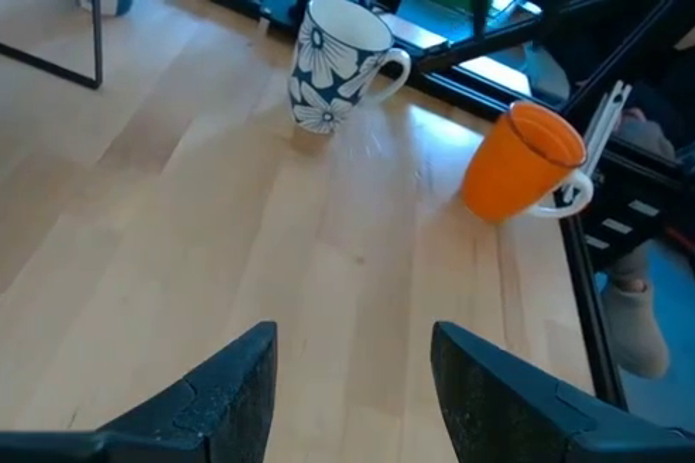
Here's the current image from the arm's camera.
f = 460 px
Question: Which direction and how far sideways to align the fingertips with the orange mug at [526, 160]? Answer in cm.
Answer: 19.1 centimeters right

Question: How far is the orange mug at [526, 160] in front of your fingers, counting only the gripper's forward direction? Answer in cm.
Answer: roughly 33.6 centimeters

